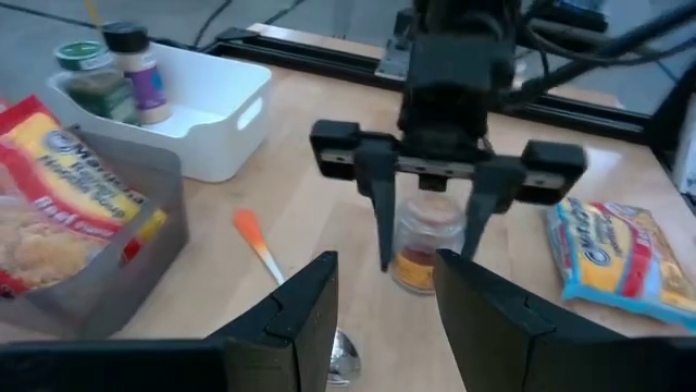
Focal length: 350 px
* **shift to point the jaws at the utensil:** Left by 2 centimeters; down by 14 centimeters.
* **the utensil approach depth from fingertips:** 10 centimeters.
